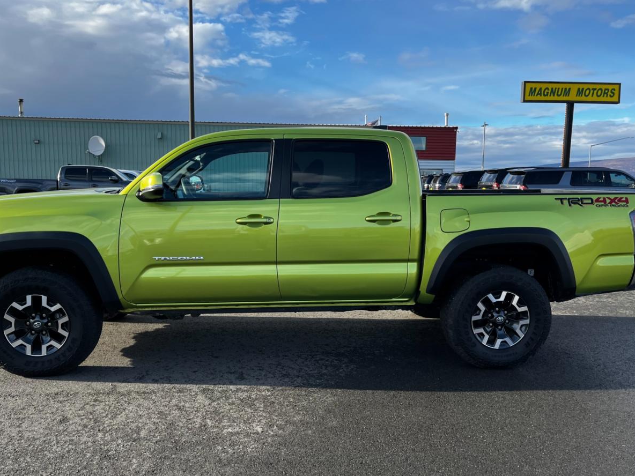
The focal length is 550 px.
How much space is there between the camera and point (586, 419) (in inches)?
142

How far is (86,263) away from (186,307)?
823 mm

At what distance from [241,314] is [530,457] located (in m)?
3.91

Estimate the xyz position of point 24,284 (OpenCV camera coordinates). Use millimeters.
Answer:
(-2211, 350, 4088)

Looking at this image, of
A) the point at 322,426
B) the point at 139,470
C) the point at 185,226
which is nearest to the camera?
the point at 139,470

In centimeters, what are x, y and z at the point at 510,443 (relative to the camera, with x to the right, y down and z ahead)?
(114, 121, 326)

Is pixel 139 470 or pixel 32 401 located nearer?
pixel 139 470

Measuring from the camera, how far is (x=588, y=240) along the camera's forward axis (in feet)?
14.8

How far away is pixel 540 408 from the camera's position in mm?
3767

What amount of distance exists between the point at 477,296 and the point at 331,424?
1696 mm

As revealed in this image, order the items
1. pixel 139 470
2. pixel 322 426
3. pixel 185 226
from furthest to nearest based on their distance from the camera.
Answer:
pixel 185 226, pixel 322 426, pixel 139 470

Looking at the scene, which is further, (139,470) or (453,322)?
(453,322)

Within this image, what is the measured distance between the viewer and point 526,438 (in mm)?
3321

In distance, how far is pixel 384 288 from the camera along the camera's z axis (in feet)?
14.5

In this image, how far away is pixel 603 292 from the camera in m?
4.62

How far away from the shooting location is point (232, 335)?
214 inches

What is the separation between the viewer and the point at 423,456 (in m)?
3.08

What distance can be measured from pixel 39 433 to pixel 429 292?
2.95 meters

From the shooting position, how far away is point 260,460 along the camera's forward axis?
9.86 ft

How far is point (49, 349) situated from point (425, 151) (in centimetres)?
3895

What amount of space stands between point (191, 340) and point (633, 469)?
369cm

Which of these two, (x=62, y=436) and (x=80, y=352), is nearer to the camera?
(x=62, y=436)

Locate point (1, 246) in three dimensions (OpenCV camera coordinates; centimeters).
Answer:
(-234, 7, 403)
